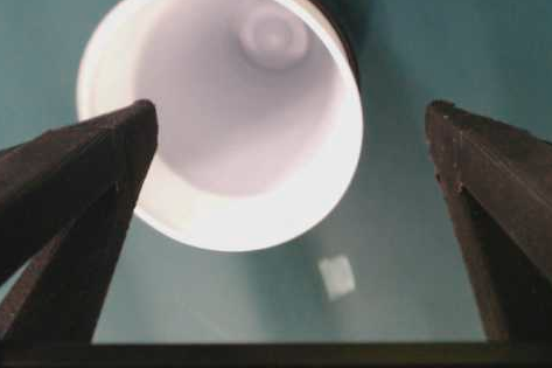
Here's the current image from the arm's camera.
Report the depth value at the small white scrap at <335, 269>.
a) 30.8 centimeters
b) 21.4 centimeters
a
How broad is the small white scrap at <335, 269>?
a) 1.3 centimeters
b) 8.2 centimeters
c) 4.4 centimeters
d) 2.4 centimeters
a
